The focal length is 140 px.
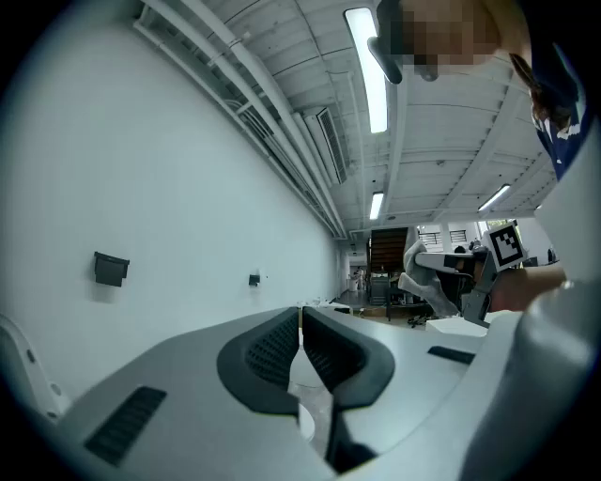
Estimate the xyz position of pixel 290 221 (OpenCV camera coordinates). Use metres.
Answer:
(-0.162, -0.282, 2.325)

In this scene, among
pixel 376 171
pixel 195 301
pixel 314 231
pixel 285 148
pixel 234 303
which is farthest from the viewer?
pixel 314 231

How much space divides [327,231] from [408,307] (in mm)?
3335

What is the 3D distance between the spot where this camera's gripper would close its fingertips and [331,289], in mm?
4749

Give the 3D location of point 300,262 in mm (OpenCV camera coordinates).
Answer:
(9, 439, 2533)

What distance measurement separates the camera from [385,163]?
223.5 centimetres

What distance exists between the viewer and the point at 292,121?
1254mm

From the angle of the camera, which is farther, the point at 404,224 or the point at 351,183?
the point at 404,224

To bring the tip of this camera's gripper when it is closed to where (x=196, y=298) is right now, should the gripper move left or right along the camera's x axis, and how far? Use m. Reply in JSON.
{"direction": "left", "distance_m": 0.767}

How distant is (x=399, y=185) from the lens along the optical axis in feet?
8.828

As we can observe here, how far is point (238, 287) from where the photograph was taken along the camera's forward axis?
4.082ft

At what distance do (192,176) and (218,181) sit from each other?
245 millimetres

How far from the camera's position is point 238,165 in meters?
1.336

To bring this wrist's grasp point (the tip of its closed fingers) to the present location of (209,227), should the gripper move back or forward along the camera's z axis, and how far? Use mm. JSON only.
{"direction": "forward", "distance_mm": 924}

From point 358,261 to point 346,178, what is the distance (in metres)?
3.258

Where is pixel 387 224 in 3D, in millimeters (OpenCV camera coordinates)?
(3005, -460, 4456)

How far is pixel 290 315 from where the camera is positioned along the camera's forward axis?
91mm

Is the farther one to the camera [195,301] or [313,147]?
[313,147]

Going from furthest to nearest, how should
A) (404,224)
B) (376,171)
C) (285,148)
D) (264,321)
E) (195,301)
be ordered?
(404,224)
(376,171)
(285,148)
(195,301)
(264,321)

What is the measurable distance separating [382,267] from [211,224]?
17.147 ft

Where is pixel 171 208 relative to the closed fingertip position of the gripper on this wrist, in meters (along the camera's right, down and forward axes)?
(-0.877, -0.257, 0.642)

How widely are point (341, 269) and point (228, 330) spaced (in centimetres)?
530.1

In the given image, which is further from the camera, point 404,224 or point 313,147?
point 404,224

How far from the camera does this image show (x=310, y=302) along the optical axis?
2.493 m

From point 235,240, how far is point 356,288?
15.428ft

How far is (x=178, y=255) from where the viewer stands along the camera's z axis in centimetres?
78.8

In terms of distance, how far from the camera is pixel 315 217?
3610mm
